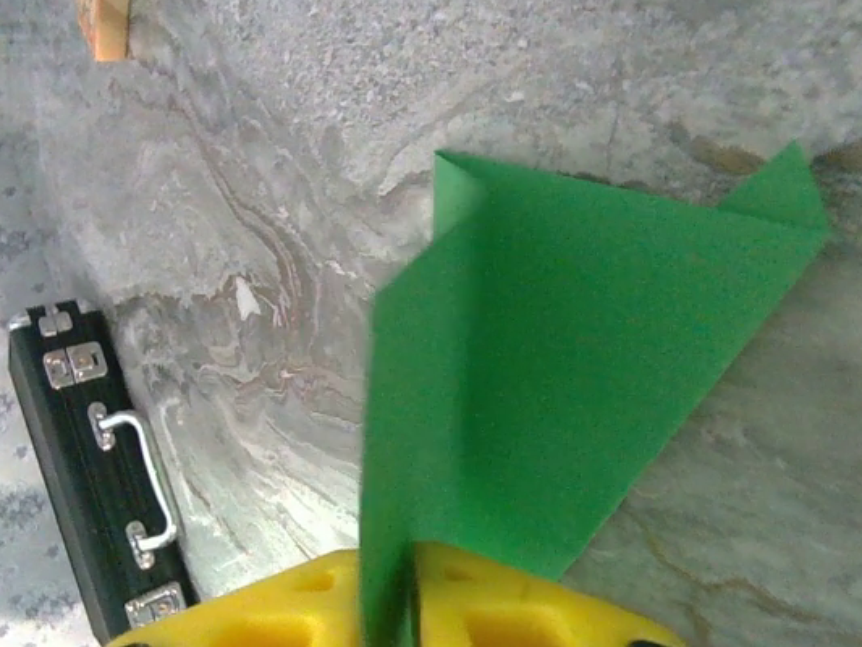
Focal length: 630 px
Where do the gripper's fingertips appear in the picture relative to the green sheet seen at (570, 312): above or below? below
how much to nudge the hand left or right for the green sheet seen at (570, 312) right 3.2 centimetres
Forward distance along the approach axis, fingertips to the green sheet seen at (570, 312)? ~3.5 centimetres
